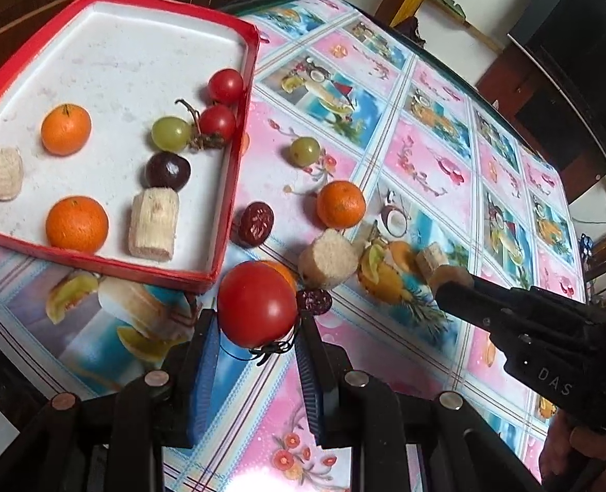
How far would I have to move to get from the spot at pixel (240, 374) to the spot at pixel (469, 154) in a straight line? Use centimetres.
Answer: Approximately 41.8 cm
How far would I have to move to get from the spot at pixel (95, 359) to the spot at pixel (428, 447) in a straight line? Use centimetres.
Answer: Approximately 14.6 cm
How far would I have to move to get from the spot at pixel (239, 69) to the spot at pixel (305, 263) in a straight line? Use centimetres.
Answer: Approximately 21.0 cm
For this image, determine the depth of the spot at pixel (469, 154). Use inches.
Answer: Approximately 15.8 in
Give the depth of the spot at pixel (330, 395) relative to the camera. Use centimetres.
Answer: Approximately 7.4 cm
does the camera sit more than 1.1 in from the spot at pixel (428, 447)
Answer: Yes
